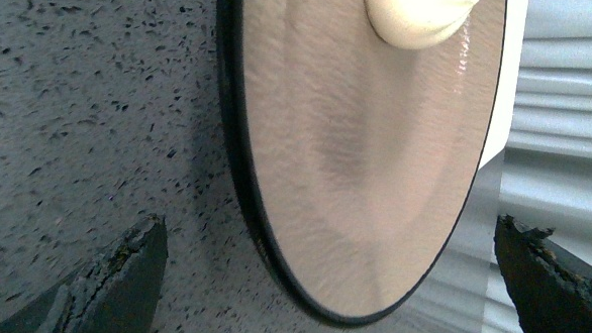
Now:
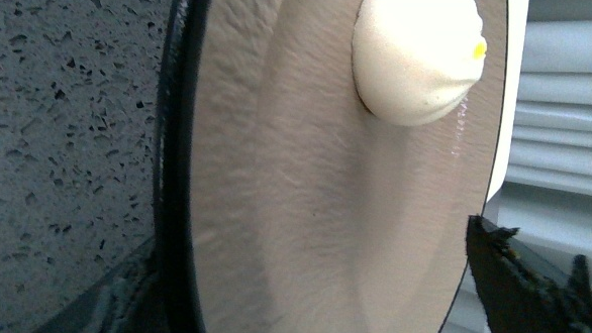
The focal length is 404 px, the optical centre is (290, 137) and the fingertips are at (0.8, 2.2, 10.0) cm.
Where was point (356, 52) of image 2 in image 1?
out of view
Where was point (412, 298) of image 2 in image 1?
[417, 216]
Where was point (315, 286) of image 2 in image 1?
[331, 183]
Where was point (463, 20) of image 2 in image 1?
out of view
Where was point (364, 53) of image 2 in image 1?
out of view
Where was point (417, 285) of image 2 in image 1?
[422, 205]
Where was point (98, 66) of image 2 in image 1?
out of view
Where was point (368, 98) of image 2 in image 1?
[377, 22]
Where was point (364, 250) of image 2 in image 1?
[373, 166]
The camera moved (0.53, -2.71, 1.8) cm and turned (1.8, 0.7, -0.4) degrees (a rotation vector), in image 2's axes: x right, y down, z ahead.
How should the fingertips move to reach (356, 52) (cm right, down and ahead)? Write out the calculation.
Match in image 1: out of view, so can't triangulate
Estimated depth: about 13.7 cm
Right of the camera = (x - centre x) * depth / focal length = (356 - 290) * 13.7 / 404 = 2.2 cm
Down from the camera = (y - centre y) * depth / focal length = (52 - 137) * 13.7 / 404 = -2.9 cm
Offset = (right, down, depth) - fingertips = (2.2, -2.9, 13.7) - (0.8, 2.2, 10.0) = (1.4, -5.1, 3.7) cm
Between the fingers? no
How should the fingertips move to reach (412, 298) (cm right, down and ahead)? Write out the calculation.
Match in image 1: (417, 216)
Lens distortion: small
Corrected for the turn = (417, 216) rotated by (-1.8, -0.7, 0.4) degrees = (412, 230)
Parallax in y = 230 - 298 = -68 px
Pixels from centre = 230 - 137 = 93 px
Depth = (focal length * move down - pixels from centre * move ahead) / parallax = (404 * (-2.71) - 93 * 1.8) / (-68) = (-1094.84 - 167.4) / (-68) = -1262.24 / (-68) = 18.6 cm
Right of the camera: about 5.7 cm
Down from the camera: about 7.5 cm
Offset = (right, down, depth) - fingertips = (5.7, 7.5, 18.6) - (0.8, 2.2, 10.0) = (4.9, 5.3, 8.6) cm
Between the fingers? no
